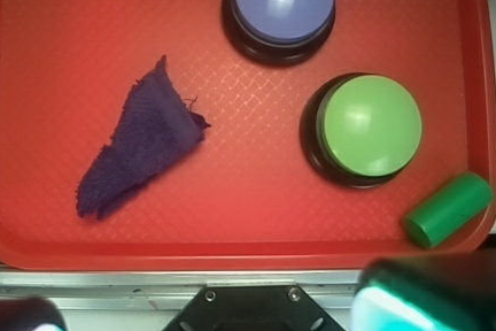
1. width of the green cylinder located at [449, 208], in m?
0.032 m
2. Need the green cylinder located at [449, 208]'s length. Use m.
0.072 m
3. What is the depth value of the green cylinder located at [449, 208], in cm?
27.5 cm
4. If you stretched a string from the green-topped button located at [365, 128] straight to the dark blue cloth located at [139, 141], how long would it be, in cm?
16.3 cm
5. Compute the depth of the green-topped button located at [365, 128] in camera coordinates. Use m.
0.260 m
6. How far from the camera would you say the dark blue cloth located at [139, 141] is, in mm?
285 mm
